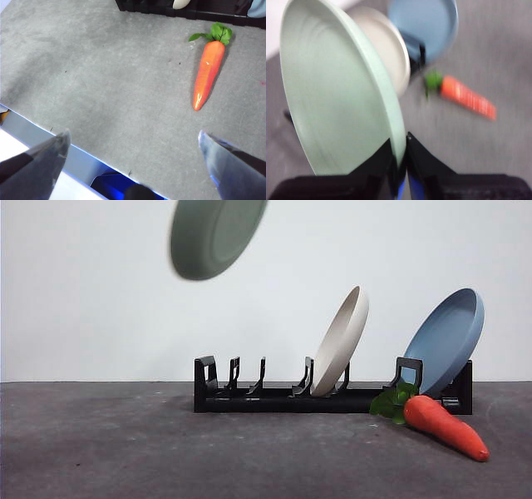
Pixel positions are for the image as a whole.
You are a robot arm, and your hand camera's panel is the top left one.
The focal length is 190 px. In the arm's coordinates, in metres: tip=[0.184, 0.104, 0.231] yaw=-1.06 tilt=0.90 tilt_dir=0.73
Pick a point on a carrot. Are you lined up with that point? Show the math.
Carrot: at (207, 72)
Where the gripper would land, going straight down: (169, 175)
Offset right in the image ≈ 0.090 m
Offset up in the image ≈ 0.174 m
Image right, in the arm's axes = (cos(yaw), sin(yaw)) = (cos(-1.06), sin(-1.06)) = (0.489, -0.872)
Image up, in the arm's axes = (-sin(yaw), cos(yaw)) = (0.872, 0.489)
Move = offset right × image right + offset up × image up = 0.090 × (0.489, -0.872) + 0.174 × (0.872, 0.489) = (0.196, 0.007) m
Target = tip + move = (0.184, 0.104) + (0.196, 0.007) = (0.380, 0.111) m
Distance to move = √(0.196² + 0.007²) = 0.196 m
Lined up (within 0.02 m)? 0.196 ≥ 0.02, so no
